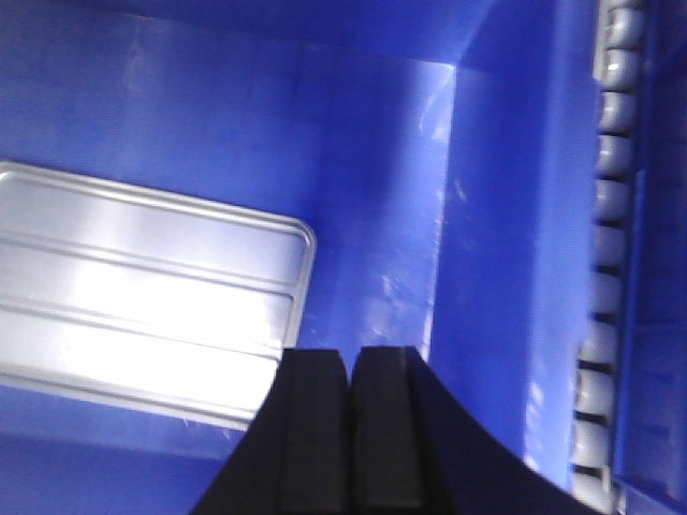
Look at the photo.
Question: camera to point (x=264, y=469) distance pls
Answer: 7.4 centimetres

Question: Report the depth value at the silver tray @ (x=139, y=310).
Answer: 35.6 centimetres

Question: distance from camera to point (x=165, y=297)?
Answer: 35.9 centimetres

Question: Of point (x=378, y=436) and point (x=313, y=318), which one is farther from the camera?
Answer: point (x=313, y=318)

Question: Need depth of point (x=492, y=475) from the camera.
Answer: 6.9 centimetres

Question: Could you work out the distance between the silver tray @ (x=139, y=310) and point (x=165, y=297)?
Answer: 1.9 centimetres

